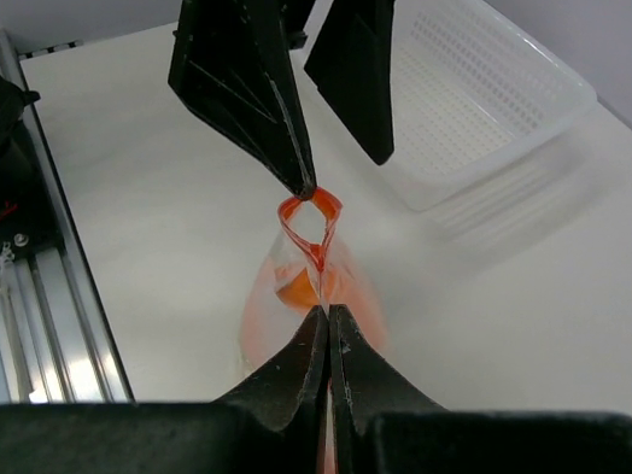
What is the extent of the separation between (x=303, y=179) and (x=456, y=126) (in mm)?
460

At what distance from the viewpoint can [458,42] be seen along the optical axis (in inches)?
25.79

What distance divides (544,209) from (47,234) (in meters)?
0.558

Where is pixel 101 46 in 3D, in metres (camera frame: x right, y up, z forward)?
(-0.307, 0.273, 0.699)

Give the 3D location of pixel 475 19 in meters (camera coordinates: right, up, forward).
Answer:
(0.214, 0.290, 0.627)

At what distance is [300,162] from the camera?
215 mm

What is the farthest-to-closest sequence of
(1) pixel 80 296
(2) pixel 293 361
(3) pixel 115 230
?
(3) pixel 115 230, (1) pixel 80 296, (2) pixel 293 361

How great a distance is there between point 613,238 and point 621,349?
140 mm

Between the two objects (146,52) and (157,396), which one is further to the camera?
(146,52)

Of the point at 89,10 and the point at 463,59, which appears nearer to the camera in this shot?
the point at 463,59

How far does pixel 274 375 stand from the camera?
0.294ft

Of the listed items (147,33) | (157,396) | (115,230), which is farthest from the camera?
(147,33)

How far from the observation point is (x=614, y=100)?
26.20 inches

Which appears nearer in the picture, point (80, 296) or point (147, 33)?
point (80, 296)

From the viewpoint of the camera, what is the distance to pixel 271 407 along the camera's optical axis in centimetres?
7.3

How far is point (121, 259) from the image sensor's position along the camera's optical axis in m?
0.506

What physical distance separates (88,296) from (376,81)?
1.240 feet

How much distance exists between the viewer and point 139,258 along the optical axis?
50.7 centimetres

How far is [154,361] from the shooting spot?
0.446m

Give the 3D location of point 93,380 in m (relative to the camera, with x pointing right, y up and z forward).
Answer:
(-0.203, -0.131, 0.436)

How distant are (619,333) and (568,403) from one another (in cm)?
10.2

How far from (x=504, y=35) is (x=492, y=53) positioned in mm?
27

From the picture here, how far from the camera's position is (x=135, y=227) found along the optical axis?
52.9 centimetres
